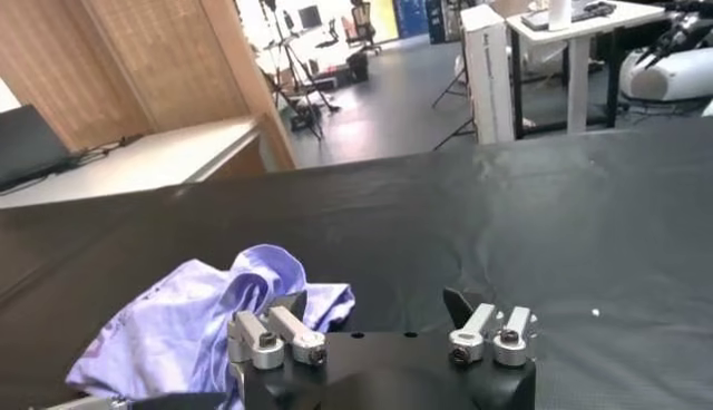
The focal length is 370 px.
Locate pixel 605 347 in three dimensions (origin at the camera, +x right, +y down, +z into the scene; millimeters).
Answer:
(199, 110, 293)

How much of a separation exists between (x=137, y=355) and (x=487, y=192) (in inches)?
18.35

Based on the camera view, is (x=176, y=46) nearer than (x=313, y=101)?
Yes

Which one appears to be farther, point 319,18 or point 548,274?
point 319,18

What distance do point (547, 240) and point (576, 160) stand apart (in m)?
0.19

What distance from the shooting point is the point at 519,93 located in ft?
7.62

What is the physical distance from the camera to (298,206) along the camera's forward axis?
0.64 m

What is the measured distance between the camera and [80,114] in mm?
1736

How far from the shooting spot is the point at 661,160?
0.47 meters

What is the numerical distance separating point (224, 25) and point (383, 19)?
5.69m

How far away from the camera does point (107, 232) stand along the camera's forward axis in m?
0.78

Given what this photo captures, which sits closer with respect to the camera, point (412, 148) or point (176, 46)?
point (176, 46)

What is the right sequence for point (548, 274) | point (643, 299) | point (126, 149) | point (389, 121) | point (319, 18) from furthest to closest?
point (319, 18) > point (389, 121) > point (126, 149) > point (548, 274) > point (643, 299)

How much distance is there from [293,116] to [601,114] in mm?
3015

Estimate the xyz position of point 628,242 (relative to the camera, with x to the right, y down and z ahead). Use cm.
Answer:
(28.0, 3.3, 37.6)

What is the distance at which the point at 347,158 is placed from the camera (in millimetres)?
2968

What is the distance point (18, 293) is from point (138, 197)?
32.0cm

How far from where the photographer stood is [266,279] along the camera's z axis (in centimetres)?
33.7

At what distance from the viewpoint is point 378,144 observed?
3.04 m

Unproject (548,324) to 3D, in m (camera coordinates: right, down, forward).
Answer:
(0.169, 0.102, 0.324)

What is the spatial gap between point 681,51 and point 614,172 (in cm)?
245.7

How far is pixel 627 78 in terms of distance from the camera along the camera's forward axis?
2.32 meters

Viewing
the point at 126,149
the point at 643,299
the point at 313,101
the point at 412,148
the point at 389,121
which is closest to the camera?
the point at 643,299
